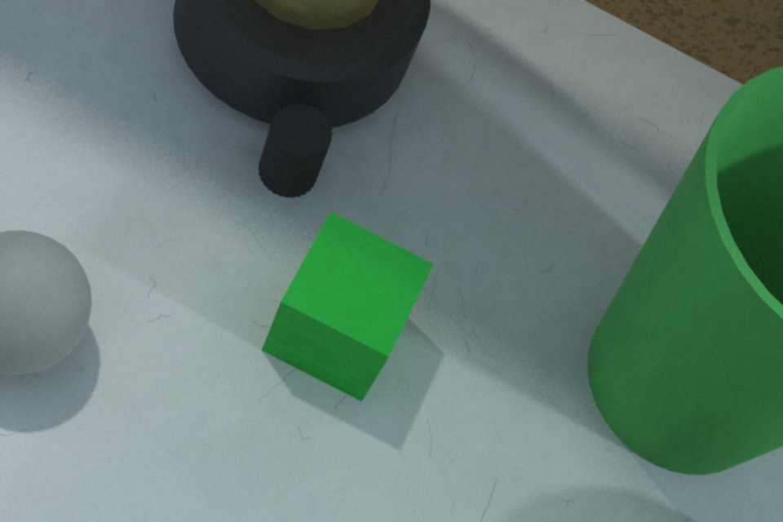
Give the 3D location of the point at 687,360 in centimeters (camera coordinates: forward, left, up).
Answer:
(35.0, -7.9, -2.7)

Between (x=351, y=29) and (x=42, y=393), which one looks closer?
(x=42, y=393)

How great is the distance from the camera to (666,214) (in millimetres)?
354

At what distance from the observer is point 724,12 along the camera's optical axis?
1.543ft

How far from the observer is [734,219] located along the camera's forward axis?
401 millimetres

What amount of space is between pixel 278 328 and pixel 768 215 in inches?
6.02

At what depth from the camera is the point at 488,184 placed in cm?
44.3

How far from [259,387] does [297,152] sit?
0.072 meters

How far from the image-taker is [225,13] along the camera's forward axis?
405 mm

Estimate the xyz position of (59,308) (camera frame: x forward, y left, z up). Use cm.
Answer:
(34.7, 8.8, -1.3)

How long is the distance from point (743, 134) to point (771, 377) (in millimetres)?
72

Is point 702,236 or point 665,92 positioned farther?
point 665,92

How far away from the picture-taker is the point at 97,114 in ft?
1.372

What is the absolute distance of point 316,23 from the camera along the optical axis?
1.339ft

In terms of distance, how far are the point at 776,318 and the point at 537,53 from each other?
0.635ft

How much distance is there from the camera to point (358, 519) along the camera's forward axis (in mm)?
377

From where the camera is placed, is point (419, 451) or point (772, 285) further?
point (772, 285)
